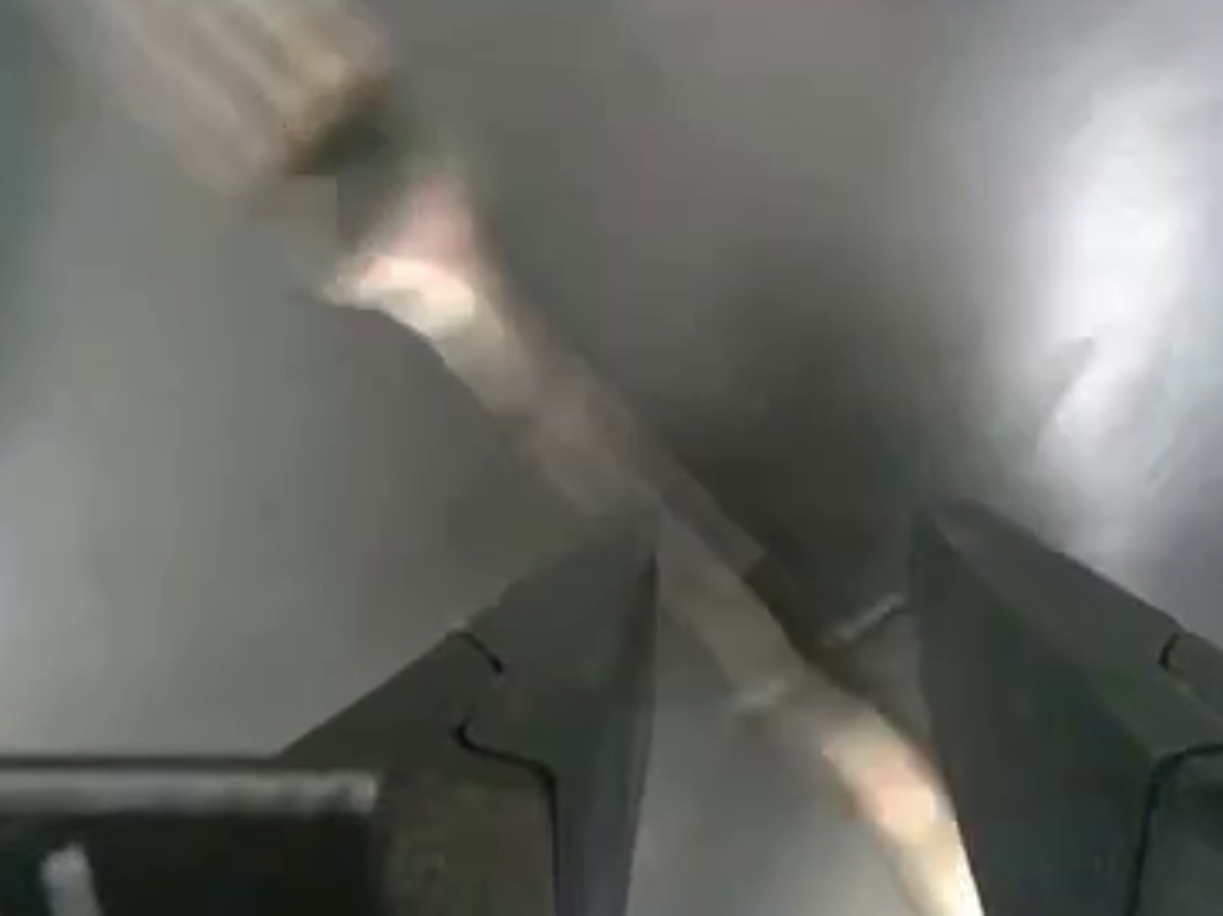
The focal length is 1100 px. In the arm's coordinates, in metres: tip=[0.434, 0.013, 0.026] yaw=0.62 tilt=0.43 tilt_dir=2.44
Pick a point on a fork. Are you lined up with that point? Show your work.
Fork: pixel (224, 65)
Spot straight below the gripper: (788, 520)
Error right in the picture ≈ -0.074 m
Error up in the picture ≈ 0.059 m
Picture right, in the arm's axes = (cos(yaw), sin(yaw)) = (cos(0.62), sin(0.62)) = (0.814, 0.581)
Picture up, in the arm's axes = (-sin(yaw), cos(yaw)) = (-0.581, 0.814)
Move = error right * picture right + error up * picture up = -0.074 * (0.814, 0.581) + 0.059 * (-0.581, 0.814) = (-0.095, 0.005) m
New position = tip + move = (0.434, 0.013) + (-0.095, 0.005) = (0.339, 0.018) m
Distance to move = sqrt((-0.095)^2 + 0.005^2) = 0.095 m
Lined up (within 0.02 m)? 0.095 >= 0.02, so no
